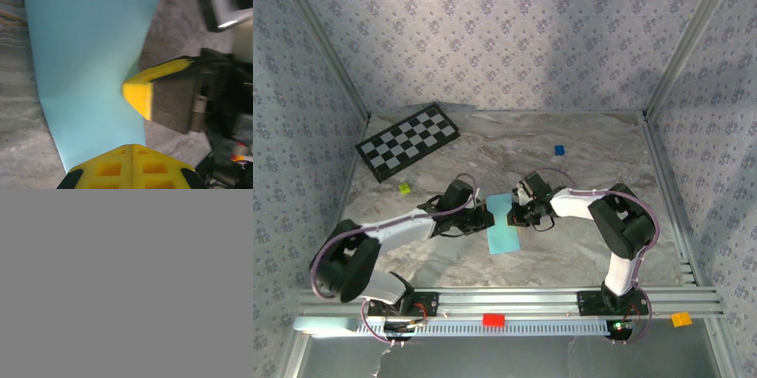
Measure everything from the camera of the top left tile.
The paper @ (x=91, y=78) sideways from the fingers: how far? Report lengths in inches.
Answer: 1.3 left
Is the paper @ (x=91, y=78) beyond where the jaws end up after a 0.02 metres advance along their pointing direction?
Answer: Yes.
